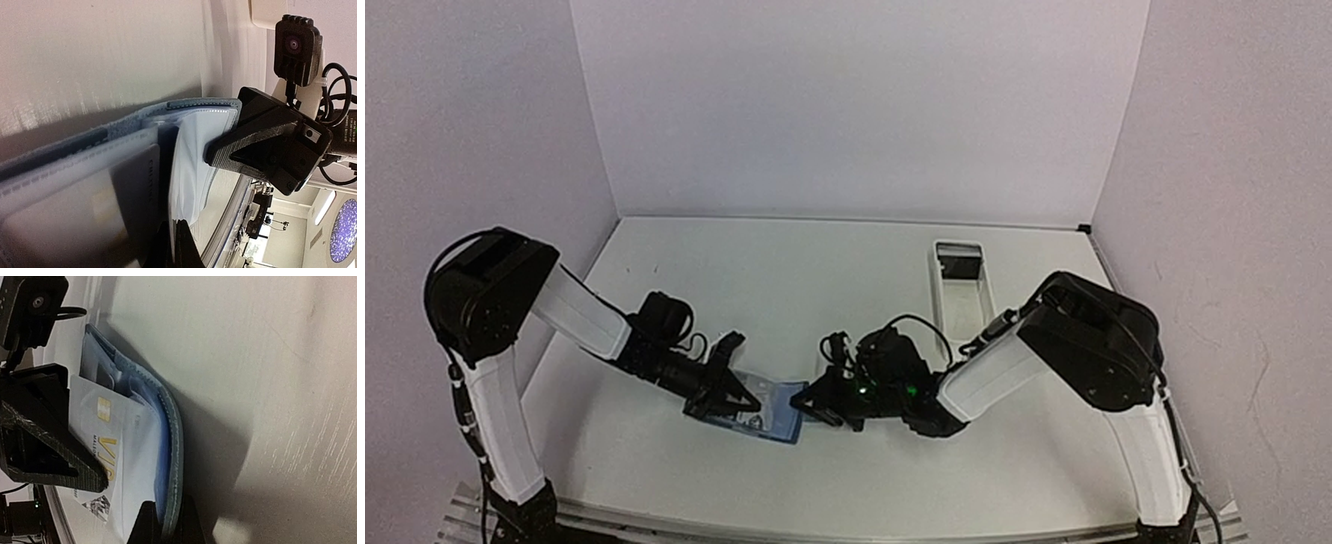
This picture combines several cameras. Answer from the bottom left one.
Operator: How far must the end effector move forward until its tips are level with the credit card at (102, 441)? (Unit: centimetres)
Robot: 4.2
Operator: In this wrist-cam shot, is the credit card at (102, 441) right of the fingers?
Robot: no
